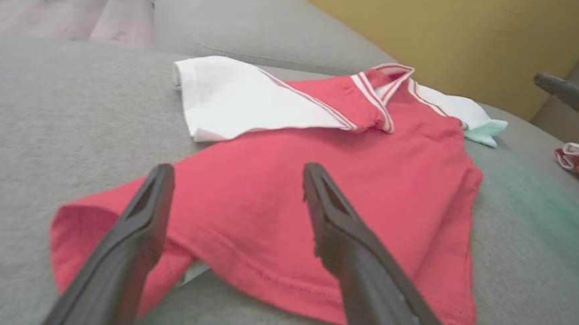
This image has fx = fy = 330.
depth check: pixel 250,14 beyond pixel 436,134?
Yes.
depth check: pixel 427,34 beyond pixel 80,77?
Yes.
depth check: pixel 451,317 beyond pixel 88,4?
No.
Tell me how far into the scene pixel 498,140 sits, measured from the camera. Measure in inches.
About 17.6 in.
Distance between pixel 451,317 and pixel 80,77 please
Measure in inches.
About 12.3 in.
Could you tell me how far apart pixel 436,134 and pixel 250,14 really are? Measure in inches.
About 21.1 in.
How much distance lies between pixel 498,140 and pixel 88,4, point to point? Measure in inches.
About 73.2 in.
